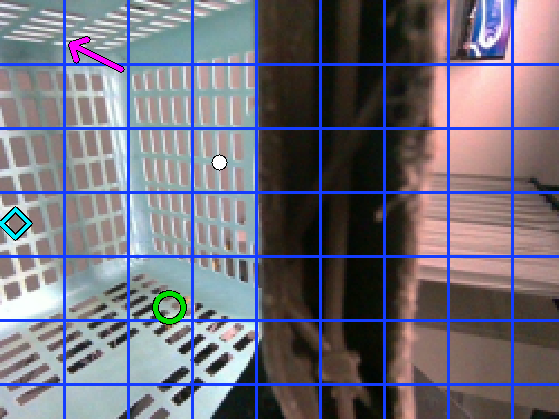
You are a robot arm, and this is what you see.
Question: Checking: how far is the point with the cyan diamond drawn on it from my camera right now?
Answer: 27.2 cm

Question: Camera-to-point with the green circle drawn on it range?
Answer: 30.3 cm

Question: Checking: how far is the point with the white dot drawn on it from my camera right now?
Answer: 28.3 cm

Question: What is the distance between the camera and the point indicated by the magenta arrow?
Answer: 26.9 cm

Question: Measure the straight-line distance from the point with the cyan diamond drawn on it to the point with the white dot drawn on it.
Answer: 16.7 cm

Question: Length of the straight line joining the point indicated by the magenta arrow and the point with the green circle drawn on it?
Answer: 22.6 cm

